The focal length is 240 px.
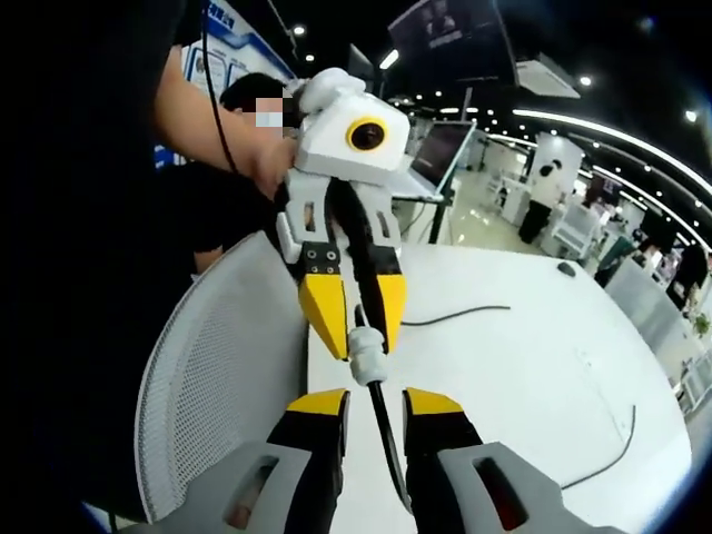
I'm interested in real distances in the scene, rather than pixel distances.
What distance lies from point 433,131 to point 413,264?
53.1 cm

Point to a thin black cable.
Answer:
(383, 426)

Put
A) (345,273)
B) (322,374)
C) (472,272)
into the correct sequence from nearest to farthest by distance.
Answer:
(322,374) < (345,273) < (472,272)

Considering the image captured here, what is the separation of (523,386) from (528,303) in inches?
11.16

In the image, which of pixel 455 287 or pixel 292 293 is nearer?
pixel 292 293

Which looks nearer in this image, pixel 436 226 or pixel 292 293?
pixel 292 293

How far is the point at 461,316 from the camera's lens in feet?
1.473

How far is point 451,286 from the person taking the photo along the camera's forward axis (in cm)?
53.1

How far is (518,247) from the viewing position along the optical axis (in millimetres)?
2836

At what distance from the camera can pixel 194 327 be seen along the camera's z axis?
188 mm

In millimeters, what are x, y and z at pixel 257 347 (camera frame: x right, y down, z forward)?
(-139, 91, 270)

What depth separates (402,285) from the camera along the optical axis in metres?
0.158

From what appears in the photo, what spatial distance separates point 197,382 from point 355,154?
0.796 ft

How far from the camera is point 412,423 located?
0.243 feet

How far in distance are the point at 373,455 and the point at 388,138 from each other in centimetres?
31.9

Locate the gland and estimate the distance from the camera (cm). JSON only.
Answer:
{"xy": [367, 356], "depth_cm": 12.2}

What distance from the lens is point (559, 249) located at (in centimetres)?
247.0

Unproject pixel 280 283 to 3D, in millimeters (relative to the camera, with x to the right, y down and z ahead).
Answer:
(-140, 11, 371)

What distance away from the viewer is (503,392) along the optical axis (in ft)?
0.995
